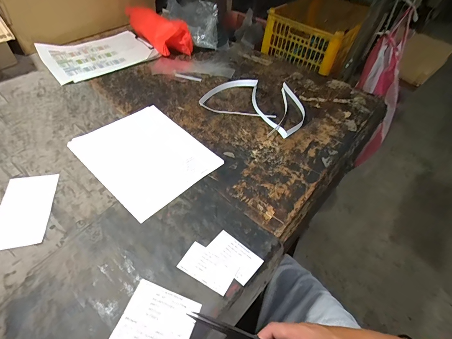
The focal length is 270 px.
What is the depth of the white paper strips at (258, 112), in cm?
75.2
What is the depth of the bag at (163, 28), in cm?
95.9
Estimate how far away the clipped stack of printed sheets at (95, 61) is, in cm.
89.4
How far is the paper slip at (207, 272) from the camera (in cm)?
44.1
